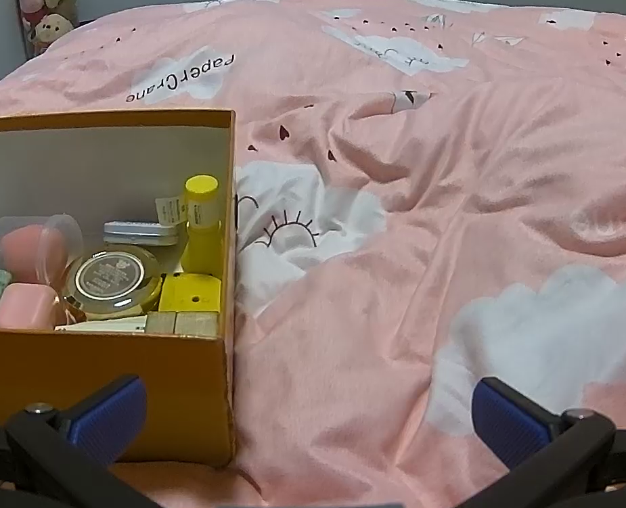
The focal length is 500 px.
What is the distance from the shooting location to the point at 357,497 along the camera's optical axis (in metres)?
0.22

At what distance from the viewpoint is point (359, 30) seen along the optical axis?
0.84 m

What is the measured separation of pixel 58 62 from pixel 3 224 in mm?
706

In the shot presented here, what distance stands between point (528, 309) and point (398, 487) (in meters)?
0.12

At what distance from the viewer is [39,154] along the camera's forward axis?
353 millimetres

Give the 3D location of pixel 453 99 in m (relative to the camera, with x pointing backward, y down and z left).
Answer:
(-0.432, -0.140, -0.127)

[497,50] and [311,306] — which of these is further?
[497,50]

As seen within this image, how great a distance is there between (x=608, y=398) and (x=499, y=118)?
0.895ft

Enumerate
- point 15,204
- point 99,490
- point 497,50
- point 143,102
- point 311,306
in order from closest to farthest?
point 99,490 → point 311,306 → point 15,204 → point 143,102 → point 497,50

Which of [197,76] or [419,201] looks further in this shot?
[197,76]

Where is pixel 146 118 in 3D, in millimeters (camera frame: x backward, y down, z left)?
(-346, -99, 121)

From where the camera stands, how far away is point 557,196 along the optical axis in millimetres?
300

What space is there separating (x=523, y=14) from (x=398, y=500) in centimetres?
119.3

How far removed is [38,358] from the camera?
191 mm

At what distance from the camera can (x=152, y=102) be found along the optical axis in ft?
2.13

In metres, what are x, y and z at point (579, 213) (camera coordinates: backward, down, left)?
(-0.275, -0.025, -0.160)

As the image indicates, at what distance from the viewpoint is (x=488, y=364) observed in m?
0.25

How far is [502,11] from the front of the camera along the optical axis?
1100 mm

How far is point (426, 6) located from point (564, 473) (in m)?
1.23

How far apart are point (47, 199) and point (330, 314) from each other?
253 mm

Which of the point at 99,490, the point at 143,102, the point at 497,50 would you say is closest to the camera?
the point at 99,490

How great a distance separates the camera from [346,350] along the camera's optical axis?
292mm

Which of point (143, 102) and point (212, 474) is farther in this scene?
point (143, 102)
